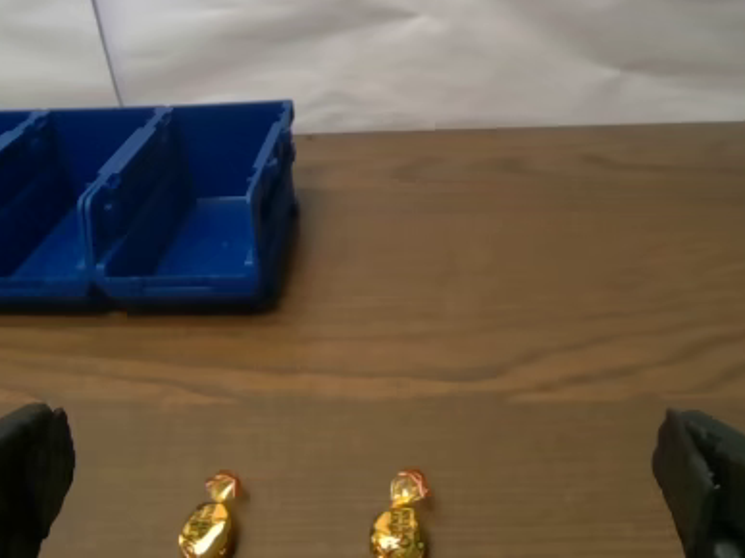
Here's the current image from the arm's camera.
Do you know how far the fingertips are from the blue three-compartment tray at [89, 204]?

Roughly 0.307 m.

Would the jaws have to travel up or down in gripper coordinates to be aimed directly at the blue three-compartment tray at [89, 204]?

Down.

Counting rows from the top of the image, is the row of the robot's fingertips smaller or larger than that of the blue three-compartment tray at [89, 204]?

Larger.

